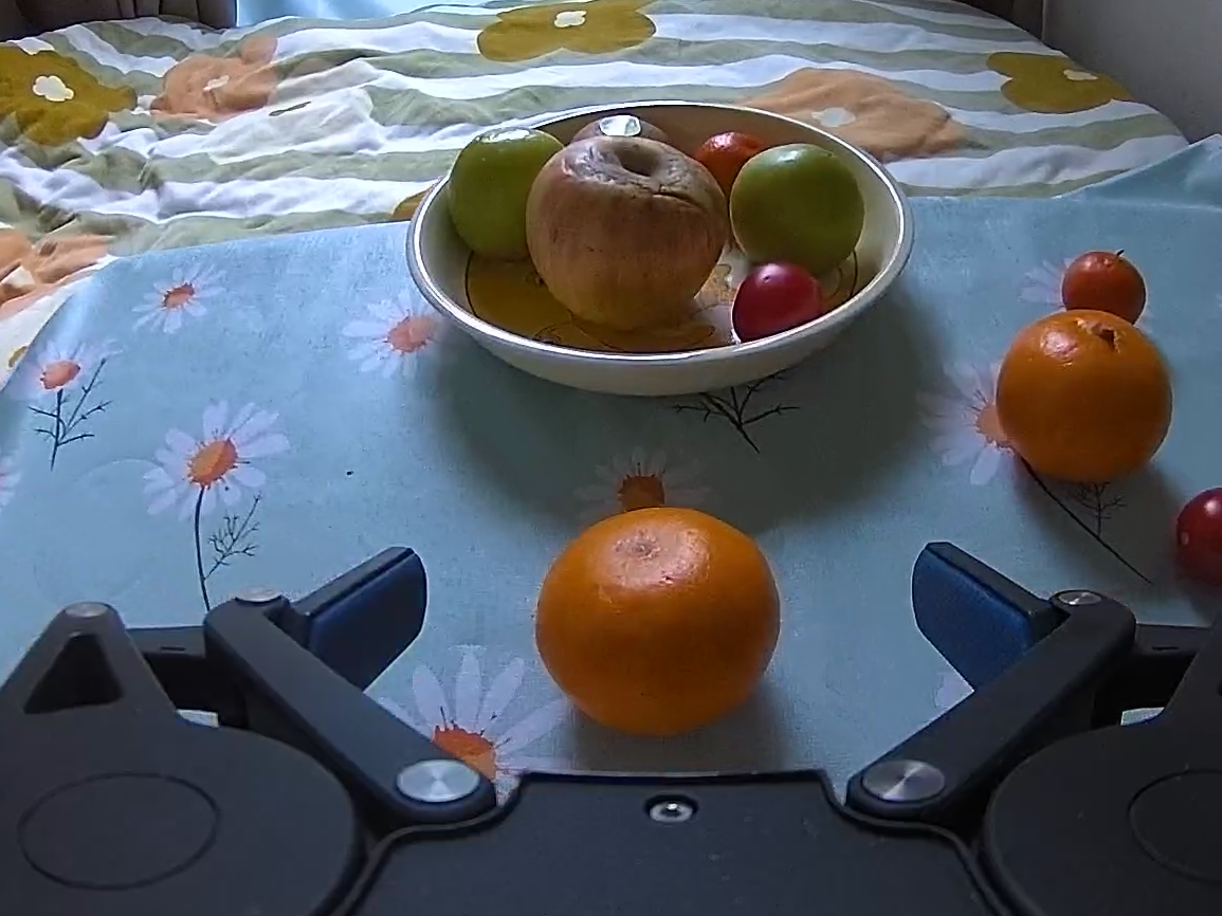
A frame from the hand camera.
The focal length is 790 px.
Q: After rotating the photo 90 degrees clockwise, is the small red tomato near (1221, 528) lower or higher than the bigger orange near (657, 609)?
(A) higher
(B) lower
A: B
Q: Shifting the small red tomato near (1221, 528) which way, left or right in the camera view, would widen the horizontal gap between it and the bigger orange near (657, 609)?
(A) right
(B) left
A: A
